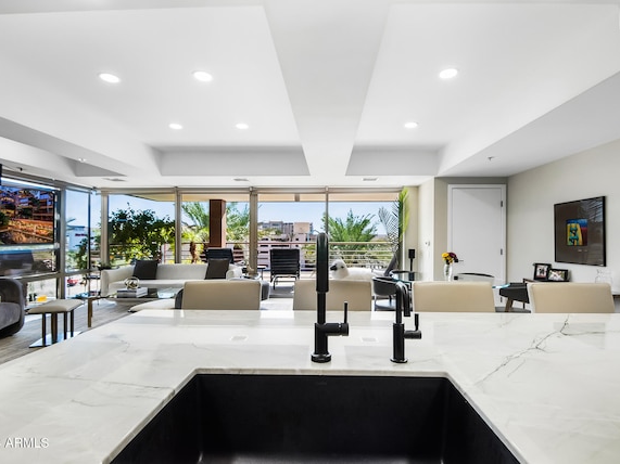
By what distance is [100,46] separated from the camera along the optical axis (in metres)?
2.44

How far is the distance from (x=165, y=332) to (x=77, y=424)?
0.66 m

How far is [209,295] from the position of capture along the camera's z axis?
80.9 inches

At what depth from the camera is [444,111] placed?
3.61 m

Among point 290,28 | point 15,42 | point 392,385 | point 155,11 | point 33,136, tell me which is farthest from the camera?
point 33,136

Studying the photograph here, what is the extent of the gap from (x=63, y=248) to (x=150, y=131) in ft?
11.3

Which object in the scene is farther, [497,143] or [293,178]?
[293,178]

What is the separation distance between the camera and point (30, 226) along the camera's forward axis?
584 cm

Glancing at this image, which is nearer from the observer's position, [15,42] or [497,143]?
[15,42]

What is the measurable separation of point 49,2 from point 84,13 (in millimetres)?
575

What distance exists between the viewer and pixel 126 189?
23.8 feet

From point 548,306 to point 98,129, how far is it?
14.8ft

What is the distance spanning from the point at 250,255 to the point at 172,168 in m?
2.47

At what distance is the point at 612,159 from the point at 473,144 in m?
1.31

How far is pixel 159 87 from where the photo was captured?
10.2 feet

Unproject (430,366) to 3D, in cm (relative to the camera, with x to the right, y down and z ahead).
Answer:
(32, 36, 94)

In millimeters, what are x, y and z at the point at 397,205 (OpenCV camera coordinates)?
(1719, -517, 6824)

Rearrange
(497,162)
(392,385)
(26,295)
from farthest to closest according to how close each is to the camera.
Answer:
(26,295) → (497,162) → (392,385)

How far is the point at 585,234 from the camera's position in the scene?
12.3 feet

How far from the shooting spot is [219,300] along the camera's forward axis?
204 centimetres

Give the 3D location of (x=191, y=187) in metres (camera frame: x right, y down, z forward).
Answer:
(-2.36, -0.90, 7.09)

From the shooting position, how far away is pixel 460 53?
2.46 metres
